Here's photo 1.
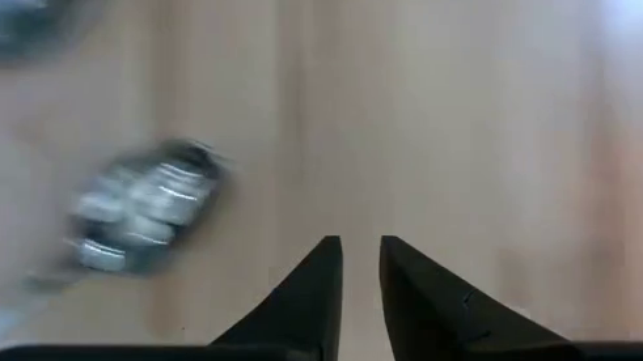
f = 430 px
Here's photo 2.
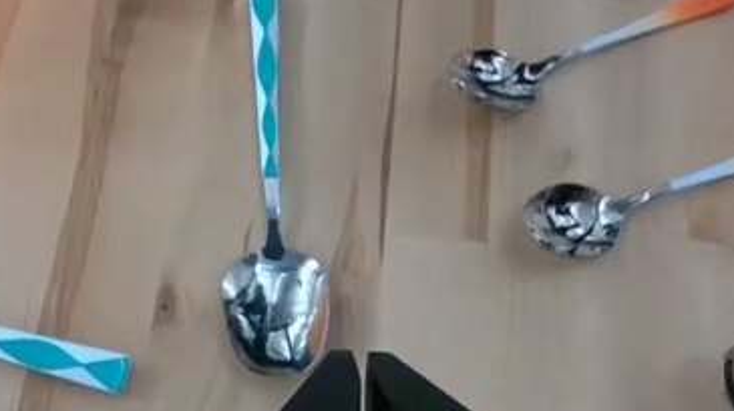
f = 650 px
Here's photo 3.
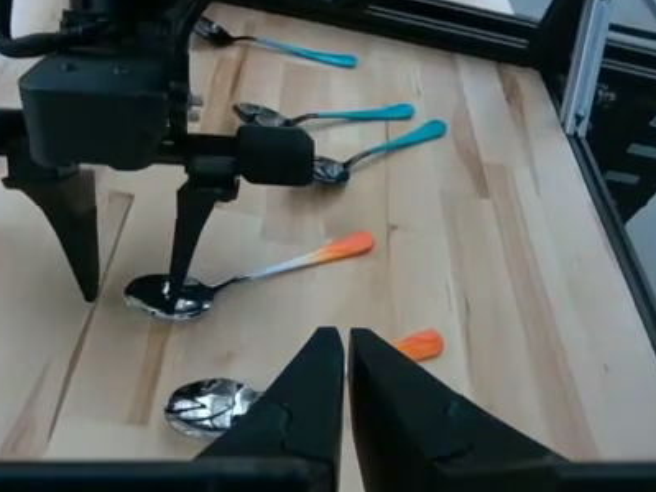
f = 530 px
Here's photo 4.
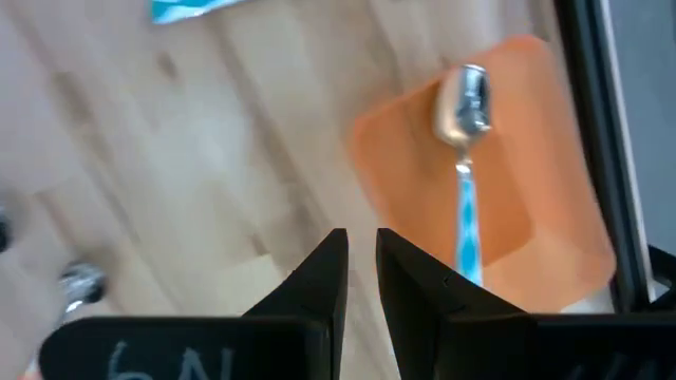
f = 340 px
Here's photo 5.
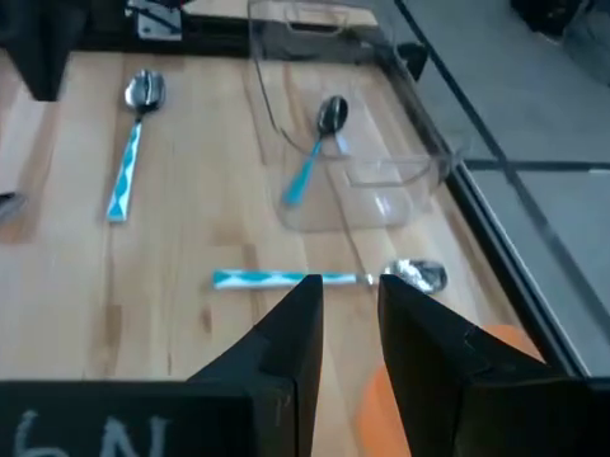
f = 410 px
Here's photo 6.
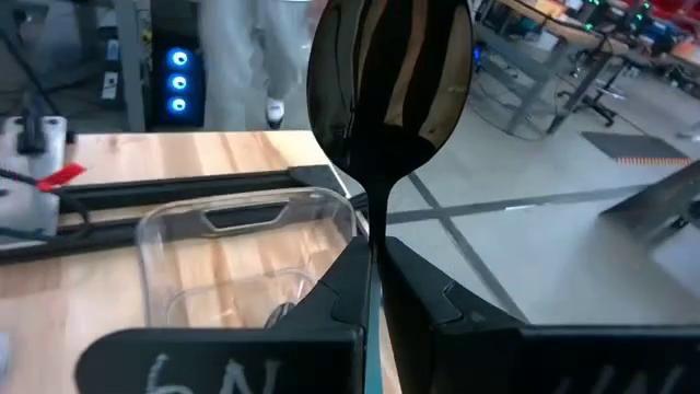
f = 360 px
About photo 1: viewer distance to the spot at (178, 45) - 14cm
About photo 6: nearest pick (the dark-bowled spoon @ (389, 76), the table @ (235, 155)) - the dark-bowled spoon
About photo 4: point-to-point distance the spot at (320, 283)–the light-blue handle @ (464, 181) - 20cm
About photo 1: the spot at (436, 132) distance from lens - 15cm
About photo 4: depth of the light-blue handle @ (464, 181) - 25cm
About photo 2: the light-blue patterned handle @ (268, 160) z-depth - 27cm
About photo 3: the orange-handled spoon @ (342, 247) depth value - 36cm
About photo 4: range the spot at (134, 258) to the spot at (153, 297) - 4cm
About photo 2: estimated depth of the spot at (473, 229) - 28cm
